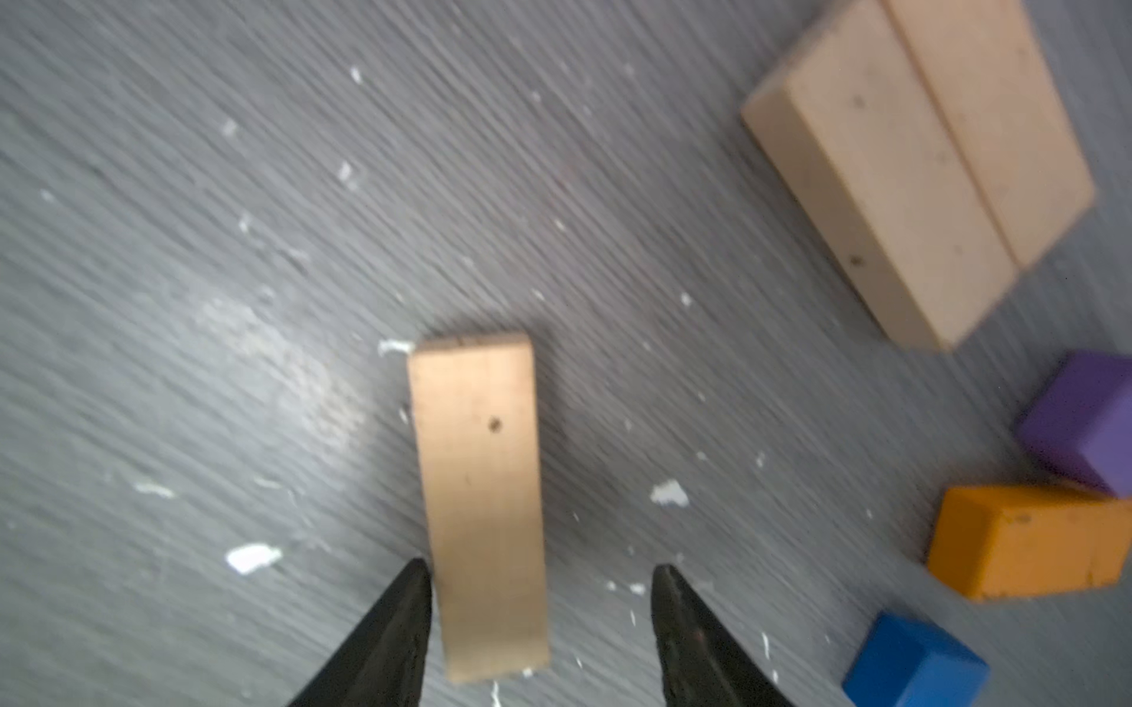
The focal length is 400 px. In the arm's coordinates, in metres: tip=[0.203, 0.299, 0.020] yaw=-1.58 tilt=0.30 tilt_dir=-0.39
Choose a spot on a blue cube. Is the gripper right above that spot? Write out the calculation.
Blue cube: at (914, 668)
Spot straight below the gripper: (537, 584)
Gap right in the picture ~ 0.115 m
Gap up in the picture ~ -0.043 m
Picture right, in the arm's axes = (cos(yaw), sin(yaw)) = (cos(-1.58), sin(-1.58)) = (-0.009, -1.000)
Picture up, in the arm's axes = (-sin(yaw), cos(yaw)) = (1.000, -0.009)
Move = gap right * picture right + gap up * picture up = 0.115 * (-0.009, -1.000) + (-0.043) * (1.000, -0.009) = (-0.044, -0.115) m
Target = tip + move = (0.203, 0.299) + (-0.044, -0.115) = (0.159, 0.184) m
Distance to move = sqrt((-0.044)**2 + (-0.115)**2) = 0.123 m
Lined up (within 0.02 m)? 0.123 >= 0.02, so no
